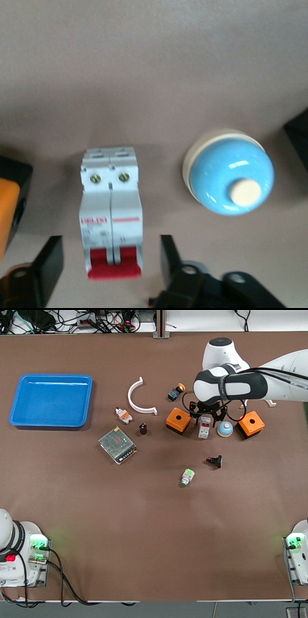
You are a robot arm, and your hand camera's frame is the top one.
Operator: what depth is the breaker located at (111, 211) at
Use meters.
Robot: around 0.142 meters
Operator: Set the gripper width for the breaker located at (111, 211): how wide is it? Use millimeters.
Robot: around 36 millimeters
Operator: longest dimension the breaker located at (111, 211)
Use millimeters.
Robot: around 89 millimeters
